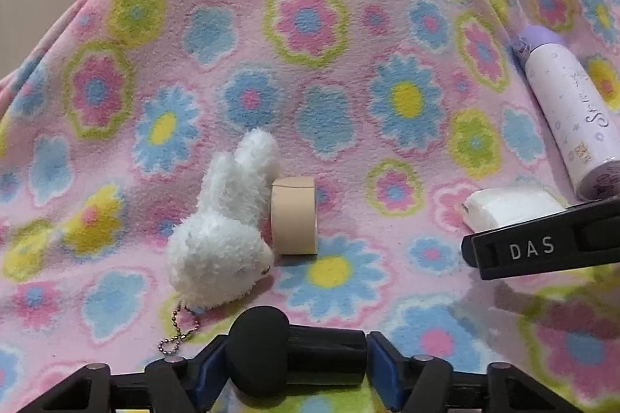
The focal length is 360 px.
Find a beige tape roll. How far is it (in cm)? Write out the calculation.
Location: (294, 211)
Edge pixels: (291, 177), (295, 254)
Apparent size = √((295 − 291)² + (254 − 177)²) = 77 px
Actual size ≈ 4.6 cm
Distance from the camera = focal length × actual size ÷ apparent size = 360 × 4.6 ÷ 77 = 21.5 cm
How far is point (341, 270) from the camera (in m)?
0.208
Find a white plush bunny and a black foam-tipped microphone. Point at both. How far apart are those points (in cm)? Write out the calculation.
White plush bunny: at (217, 253), depth ≈ 16.5 cm
Black foam-tipped microphone: at (270, 354), depth ≈ 12.8 cm
Offset across the image ≈ 4.7 cm
Depth offset = 16.5 − 12.8 = 3.7 cm
Straight-line distance = √(offset across the image² + depth offset²) = √(4.7² + 3.7²) = 6.0 cm
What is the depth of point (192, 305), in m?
0.179
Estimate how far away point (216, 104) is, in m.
0.239
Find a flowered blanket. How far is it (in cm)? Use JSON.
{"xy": [375, 60], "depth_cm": 24.6}
